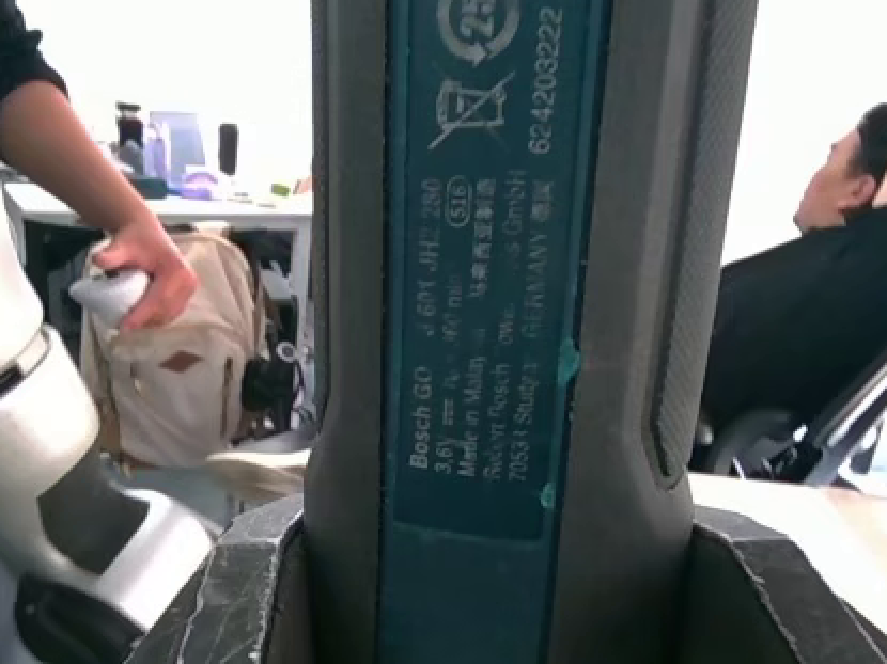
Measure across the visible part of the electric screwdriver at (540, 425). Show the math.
Real size: about 3.2 cm
Edges: (322, 423), (694, 427)
Size in the image = sqrt((694 - 322)^2 + (427 - 423)^2) = 372 px
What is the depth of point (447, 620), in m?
0.075
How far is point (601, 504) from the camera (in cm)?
7.0
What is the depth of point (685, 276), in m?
0.065
